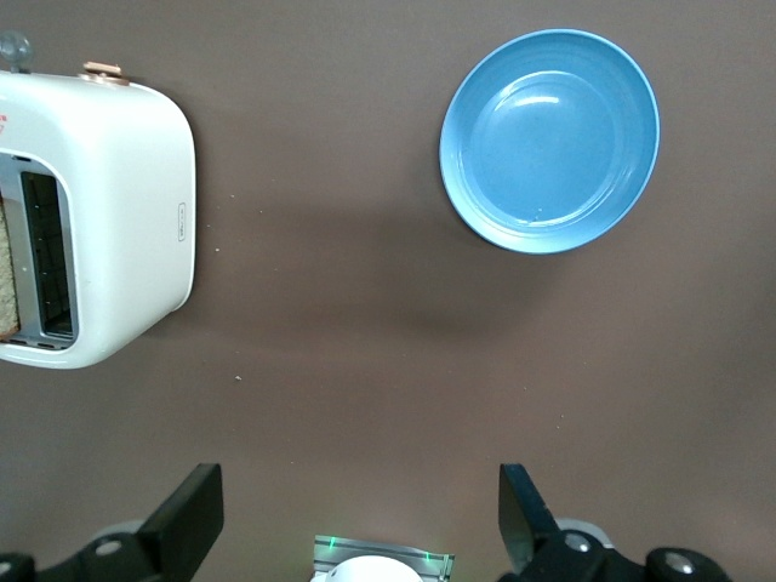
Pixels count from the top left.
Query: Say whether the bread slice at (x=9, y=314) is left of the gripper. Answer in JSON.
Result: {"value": true}
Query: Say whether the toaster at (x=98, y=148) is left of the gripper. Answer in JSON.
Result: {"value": true}
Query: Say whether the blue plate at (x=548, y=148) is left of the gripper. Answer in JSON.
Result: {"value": false}
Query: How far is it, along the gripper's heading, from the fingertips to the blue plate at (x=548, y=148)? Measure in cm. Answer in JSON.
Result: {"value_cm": 30.2}
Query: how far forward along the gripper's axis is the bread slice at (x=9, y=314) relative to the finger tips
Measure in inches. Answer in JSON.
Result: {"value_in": 7.8}
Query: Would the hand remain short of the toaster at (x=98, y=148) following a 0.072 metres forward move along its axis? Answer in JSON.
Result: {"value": true}
